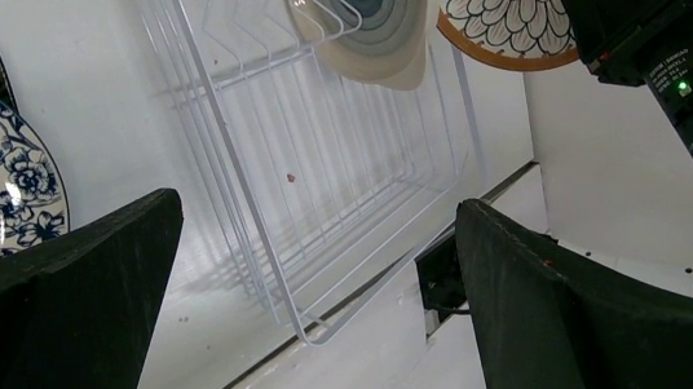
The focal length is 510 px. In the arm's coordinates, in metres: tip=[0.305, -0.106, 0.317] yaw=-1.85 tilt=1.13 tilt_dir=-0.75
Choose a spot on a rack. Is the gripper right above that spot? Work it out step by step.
Rack: at (319, 164)
Spot straight below the gripper: (54, 185)
Offset right in the image ≈ 0.279 m
Offset up in the image ≈ 0.021 m
Image right, in the arm's axes = (cos(yaw), sin(yaw)) = (cos(-1.85), sin(-1.85)) = (-0.276, -0.961)
Image up, in the arm's axes = (-sin(yaw), cos(yaw)) = (0.961, -0.276)
Move = offset right · image right + offset up · image up = 0.279 · (-0.276, -0.961) + 0.021 · (0.961, -0.276) = (-0.057, -0.274) m
Goal = tip + move = (0.305, -0.106) + (-0.057, -0.274) = (0.248, -0.380) m
Length of the move = √((-0.057)² + (-0.274)²) = 0.280 m
Lined up (within 0.02 m)? 0.280 ≥ 0.02, so no
